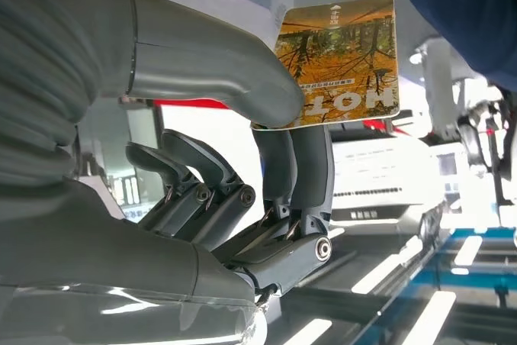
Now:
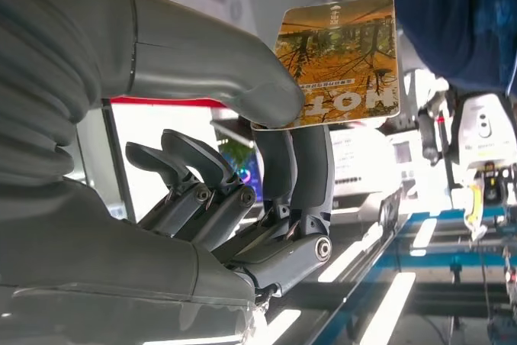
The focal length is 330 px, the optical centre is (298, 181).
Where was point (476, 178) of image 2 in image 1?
out of view
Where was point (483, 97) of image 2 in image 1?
out of view
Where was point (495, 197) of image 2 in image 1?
out of view
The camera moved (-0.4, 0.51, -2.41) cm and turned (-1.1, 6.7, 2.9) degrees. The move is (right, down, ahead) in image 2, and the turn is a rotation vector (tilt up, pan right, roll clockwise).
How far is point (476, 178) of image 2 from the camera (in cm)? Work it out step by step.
Same point in image 1: out of view, so can't triangulate
Estimated depth ≈ 157.5 cm
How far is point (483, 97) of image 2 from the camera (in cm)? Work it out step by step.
Same point in image 1: out of view, so can't triangulate
Estimated depth ≈ 148.7 cm
